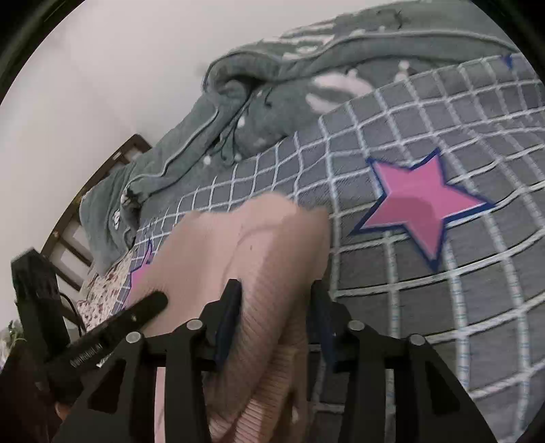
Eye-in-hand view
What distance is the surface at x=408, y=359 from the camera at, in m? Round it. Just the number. 0.06
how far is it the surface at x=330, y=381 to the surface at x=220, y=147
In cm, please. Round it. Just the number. 38
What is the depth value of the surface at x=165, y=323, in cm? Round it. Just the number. 15
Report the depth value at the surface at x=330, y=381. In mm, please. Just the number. 100
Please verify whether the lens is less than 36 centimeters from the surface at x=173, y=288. yep
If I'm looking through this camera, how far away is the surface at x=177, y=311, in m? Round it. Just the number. 0.16
